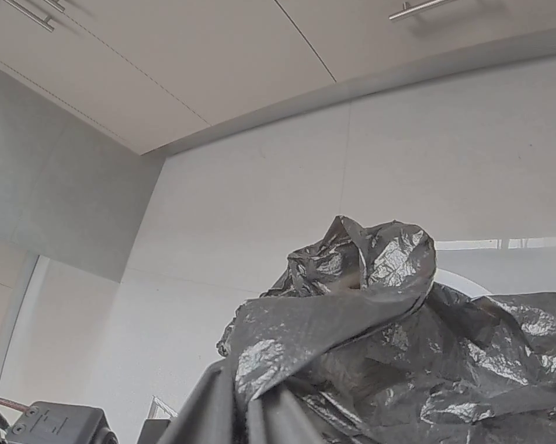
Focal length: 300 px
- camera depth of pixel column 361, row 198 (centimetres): 57
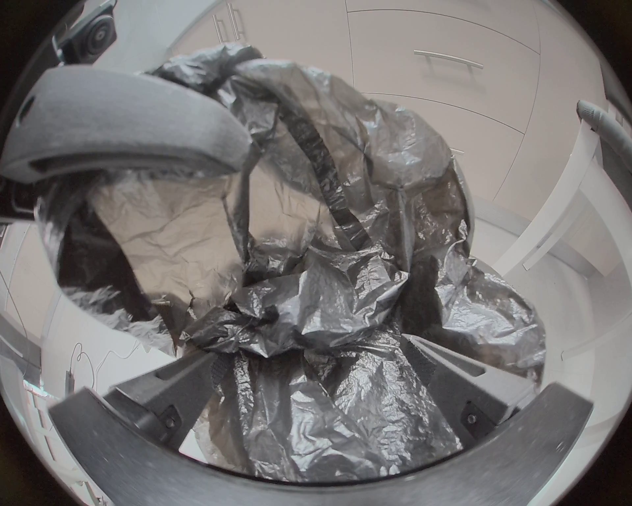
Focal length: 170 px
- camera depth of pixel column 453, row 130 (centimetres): 30
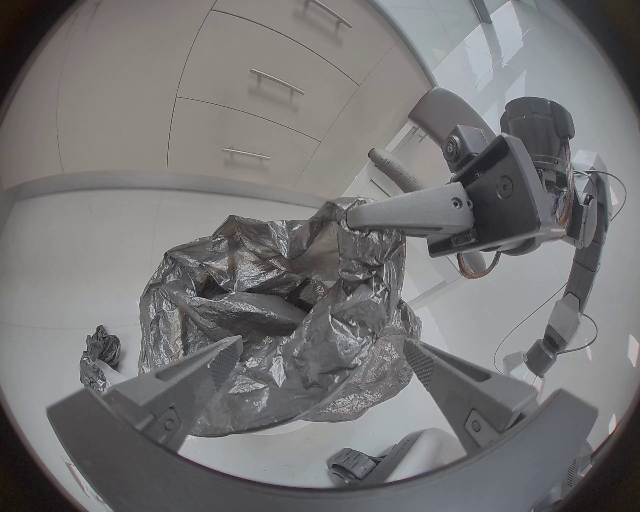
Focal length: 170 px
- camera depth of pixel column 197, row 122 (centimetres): 31
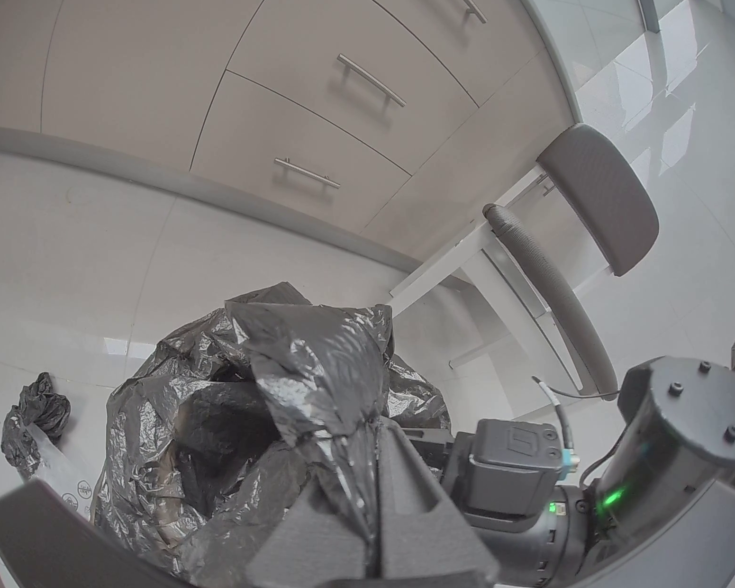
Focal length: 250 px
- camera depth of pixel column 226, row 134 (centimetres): 37
